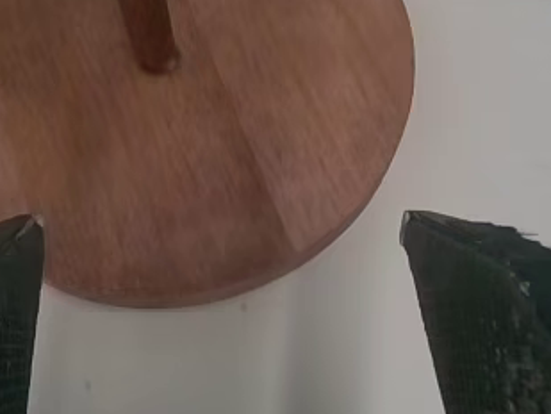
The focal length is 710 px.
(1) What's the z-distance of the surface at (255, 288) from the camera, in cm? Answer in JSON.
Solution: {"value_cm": 17.7}
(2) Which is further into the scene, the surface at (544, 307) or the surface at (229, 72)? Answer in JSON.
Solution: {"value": "surface at (229, 72)"}
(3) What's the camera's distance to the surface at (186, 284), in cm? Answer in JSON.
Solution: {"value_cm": 17.0}
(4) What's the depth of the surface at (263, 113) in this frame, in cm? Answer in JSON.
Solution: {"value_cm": 18.6}
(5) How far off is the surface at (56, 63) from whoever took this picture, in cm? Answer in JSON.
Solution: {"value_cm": 19.3}
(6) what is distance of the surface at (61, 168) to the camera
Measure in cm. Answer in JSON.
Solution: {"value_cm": 18.1}
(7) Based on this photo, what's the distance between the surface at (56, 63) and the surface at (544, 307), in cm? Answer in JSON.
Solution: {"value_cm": 15.6}
